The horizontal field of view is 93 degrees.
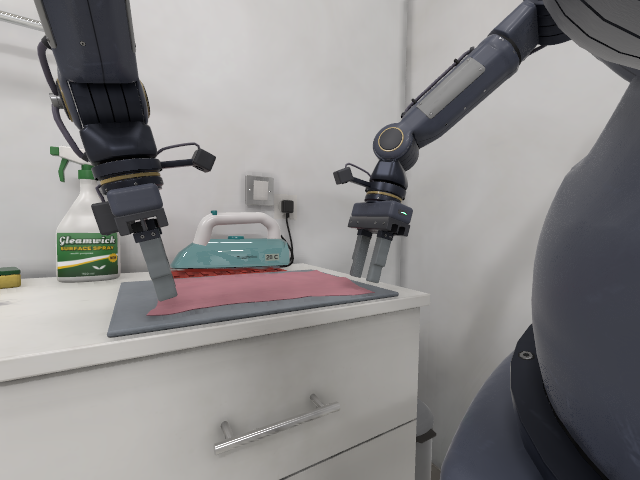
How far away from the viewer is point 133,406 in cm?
33.0

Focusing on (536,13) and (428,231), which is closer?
(536,13)

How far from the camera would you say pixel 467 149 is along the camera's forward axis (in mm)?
974

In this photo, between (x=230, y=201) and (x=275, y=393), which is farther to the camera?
(x=230, y=201)

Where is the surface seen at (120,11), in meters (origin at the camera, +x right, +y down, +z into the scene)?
(-0.175, -0.201, 0.266)

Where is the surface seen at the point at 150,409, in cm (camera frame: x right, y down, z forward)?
(-19.0, 19.0, 33.9)

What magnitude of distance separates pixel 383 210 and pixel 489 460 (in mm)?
403

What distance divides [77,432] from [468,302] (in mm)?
986

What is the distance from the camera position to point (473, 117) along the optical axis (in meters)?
0.956

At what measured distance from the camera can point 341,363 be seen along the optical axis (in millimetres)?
474

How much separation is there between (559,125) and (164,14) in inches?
40.59

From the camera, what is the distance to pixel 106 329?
1.124ft

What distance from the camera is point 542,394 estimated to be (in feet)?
0.353

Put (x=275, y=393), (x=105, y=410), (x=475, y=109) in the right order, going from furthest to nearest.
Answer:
(x=475, y=109), (x=275, y=393), (x=105, y=410)

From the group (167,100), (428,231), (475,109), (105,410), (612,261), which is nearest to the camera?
(612,261)

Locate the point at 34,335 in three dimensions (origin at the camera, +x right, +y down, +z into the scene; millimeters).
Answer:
(-302, 101, 321)

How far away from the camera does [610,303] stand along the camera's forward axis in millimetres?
63

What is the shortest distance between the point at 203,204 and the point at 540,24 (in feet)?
2.568

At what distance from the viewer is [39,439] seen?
0.291m

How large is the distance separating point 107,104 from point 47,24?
0.075 meters

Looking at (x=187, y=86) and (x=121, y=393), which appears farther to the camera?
(x=187, y=86)

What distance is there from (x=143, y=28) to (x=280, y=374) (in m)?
0.858

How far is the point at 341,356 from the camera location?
0.473 meters
